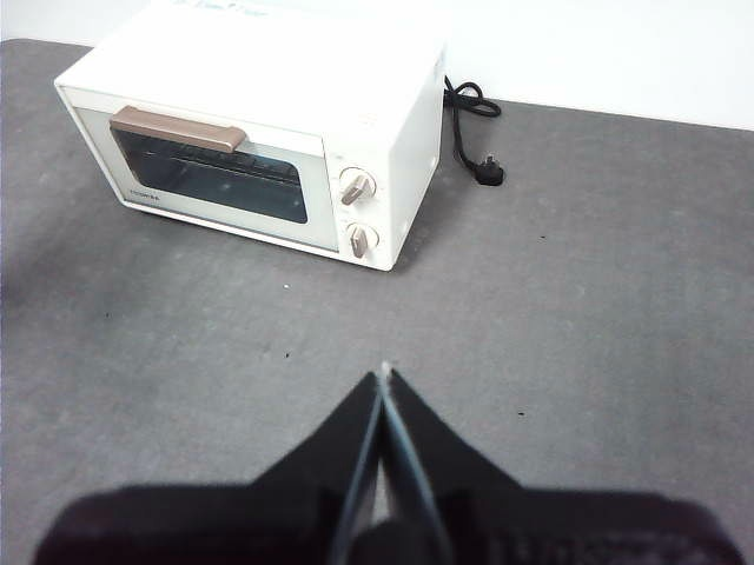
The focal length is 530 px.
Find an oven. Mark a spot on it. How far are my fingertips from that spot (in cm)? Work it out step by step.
Where the fingertips would meet: at (385, 383), depth ≈ 13.4 cm
Oven: at (295, 71), depth ≈ 53.3 cm
Forward = object depth - fingertip depth = 53.3 - 13.4 = 39.9 cm
Right of the fingertips ≈ -9.1 cm
Down from the fingertips ≈ -23.6 cm
Straight-line distance = √(forward² + right² + down²) = √(39.9² + (-9.1)² + (-23.6)²) = 47.2 cm
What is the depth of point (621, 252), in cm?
64.8
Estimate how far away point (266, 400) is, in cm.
53.3
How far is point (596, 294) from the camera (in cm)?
60.9
